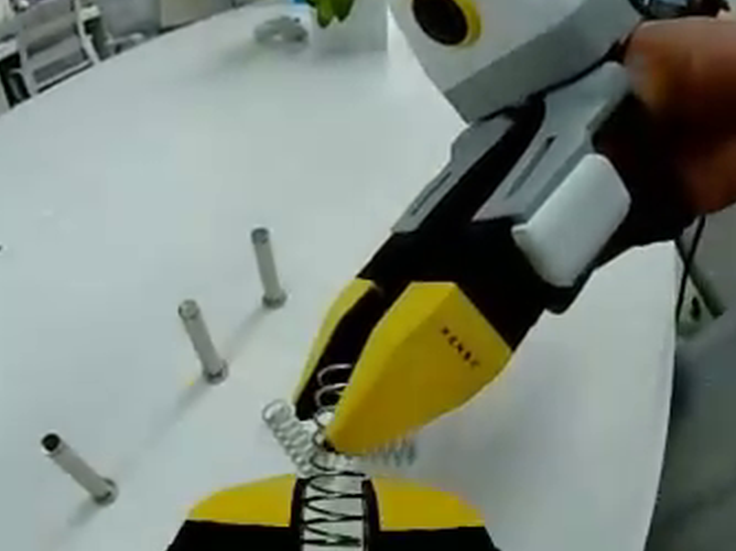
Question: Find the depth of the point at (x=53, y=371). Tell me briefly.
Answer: About 27 cm.

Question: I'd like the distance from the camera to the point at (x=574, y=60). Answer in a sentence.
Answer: It's about 12 cm away.

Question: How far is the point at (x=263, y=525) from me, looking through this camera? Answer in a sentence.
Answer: It's 8 cm away.

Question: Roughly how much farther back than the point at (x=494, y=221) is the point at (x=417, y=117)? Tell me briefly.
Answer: Something like 42 cm.

